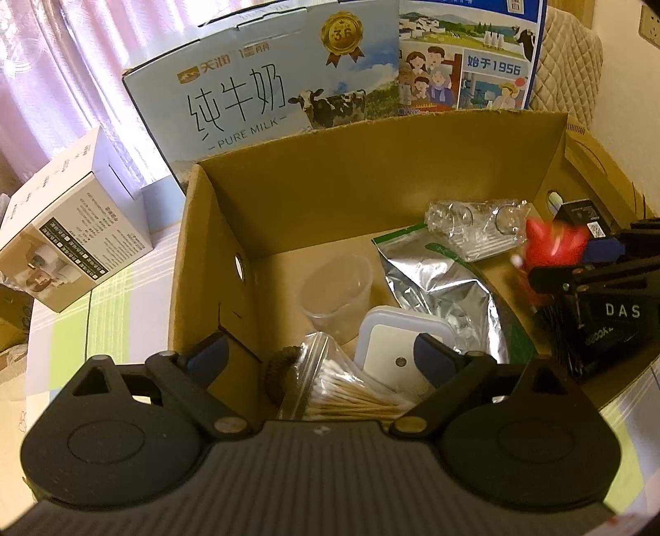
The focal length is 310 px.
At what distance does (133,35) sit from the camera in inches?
27.72

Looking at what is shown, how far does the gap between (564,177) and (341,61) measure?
24.8 centimetres

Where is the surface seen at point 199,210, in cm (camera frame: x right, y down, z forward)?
(-7.6, -3.2, 17.9)

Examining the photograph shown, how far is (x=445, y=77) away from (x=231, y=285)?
0.358 metres

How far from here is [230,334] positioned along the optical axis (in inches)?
7.24

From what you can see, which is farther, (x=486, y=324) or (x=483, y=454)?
(x=486, y=324)

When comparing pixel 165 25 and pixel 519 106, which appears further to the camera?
pixel 165 25

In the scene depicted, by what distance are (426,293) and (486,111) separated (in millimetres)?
150

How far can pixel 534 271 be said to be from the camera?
0.166m

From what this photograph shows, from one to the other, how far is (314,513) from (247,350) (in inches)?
7.17

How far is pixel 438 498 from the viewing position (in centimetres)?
3.8

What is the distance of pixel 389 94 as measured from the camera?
31.0 cm

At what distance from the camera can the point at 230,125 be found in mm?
258

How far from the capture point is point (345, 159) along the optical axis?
216mm

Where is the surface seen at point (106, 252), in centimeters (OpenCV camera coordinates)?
(-24.4, -1.1, 28.7)

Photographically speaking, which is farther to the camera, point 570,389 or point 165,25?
point 165,25

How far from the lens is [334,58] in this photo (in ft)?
0.820

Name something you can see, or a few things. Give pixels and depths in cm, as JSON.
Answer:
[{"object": "plastic cup", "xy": [336, 295], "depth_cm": 19.8}, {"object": "swab bag", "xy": [347, 392], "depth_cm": 18.3}, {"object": "cardboard box", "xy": [371, 182], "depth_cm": 23.8}, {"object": "foil pouch", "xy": [437, 285], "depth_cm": 21.5}]
